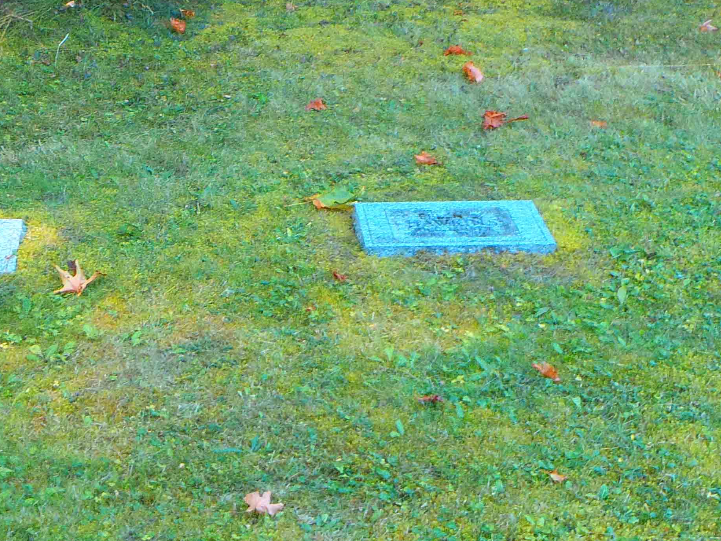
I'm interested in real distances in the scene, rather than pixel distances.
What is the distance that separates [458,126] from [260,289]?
163 centimetres

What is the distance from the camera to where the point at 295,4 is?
21.2ft

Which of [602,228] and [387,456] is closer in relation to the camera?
[387,456]

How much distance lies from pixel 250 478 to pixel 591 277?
1.46 m

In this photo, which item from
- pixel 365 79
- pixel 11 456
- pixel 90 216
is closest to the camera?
pixel 11 456

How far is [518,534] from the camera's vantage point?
8.77 feet

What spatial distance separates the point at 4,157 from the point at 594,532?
2.74 m

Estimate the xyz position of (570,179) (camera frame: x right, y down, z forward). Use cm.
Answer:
(73, -32, 453)

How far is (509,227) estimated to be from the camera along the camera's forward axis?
13.3 ft

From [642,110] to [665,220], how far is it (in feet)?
3.57

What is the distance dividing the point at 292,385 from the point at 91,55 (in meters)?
2.95

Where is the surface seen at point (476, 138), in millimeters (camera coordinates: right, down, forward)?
(439, -507, 4867)

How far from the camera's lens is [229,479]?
2.79 metres

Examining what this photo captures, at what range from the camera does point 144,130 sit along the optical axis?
482 centimetres

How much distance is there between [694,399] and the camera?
3.22 metres

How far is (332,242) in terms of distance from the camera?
3.95 meters

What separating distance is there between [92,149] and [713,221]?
220 centimetres

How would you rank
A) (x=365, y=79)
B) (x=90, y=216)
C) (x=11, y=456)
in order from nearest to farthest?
1. (x=11, y=456)
2. (x=90, y=216)
3. (x=365, y=79)

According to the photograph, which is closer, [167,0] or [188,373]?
[188,373]

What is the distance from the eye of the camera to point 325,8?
21.1 feet

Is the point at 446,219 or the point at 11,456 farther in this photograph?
the point at 446,219

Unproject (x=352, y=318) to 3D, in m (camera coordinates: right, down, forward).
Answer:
(-0.03, 0.13, 3.50)

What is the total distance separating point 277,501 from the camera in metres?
2.73
